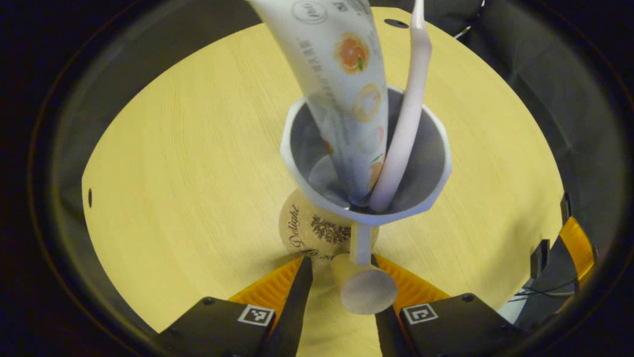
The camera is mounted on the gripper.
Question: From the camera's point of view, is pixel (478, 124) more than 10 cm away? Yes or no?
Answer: yes

